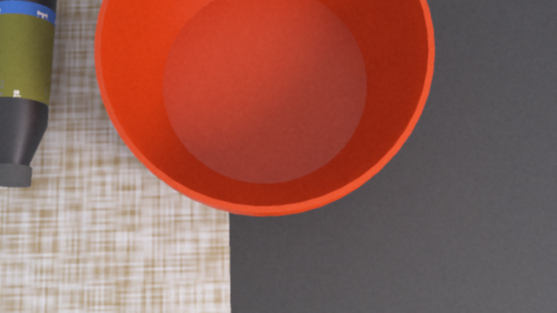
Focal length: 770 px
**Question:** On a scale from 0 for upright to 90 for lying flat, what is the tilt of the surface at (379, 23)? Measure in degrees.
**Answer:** 29

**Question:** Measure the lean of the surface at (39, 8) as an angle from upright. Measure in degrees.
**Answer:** 43

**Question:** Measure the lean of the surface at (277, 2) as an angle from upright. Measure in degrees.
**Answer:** 90

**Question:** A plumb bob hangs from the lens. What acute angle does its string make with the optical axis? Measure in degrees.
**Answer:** 11

